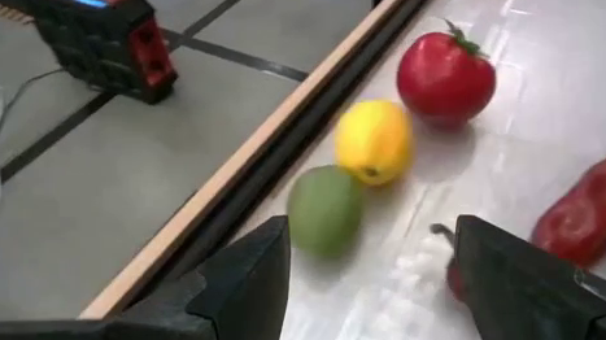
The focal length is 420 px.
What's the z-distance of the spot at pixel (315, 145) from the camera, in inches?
12.5 in
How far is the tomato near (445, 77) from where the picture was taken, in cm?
27.3 cm
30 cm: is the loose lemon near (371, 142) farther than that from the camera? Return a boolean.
False
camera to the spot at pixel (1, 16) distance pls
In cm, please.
224.5 cm
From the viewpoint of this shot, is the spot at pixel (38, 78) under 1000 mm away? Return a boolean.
False
